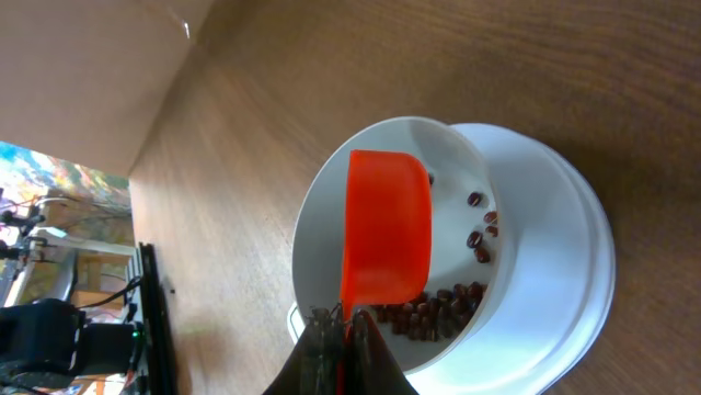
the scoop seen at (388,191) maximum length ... 44 mm
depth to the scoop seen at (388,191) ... 98 mm
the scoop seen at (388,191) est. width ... 23 mm
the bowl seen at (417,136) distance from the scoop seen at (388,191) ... 87 mm
